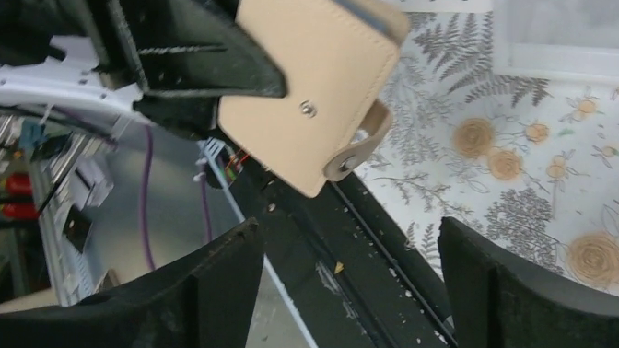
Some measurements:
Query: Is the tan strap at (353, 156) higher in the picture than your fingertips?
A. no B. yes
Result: B
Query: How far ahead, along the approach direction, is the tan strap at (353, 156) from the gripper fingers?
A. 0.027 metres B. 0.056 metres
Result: B
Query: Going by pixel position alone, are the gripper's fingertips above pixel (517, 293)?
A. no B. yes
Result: B
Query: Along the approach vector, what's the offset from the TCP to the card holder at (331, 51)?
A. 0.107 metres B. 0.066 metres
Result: B
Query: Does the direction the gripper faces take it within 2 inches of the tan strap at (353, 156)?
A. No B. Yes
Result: B
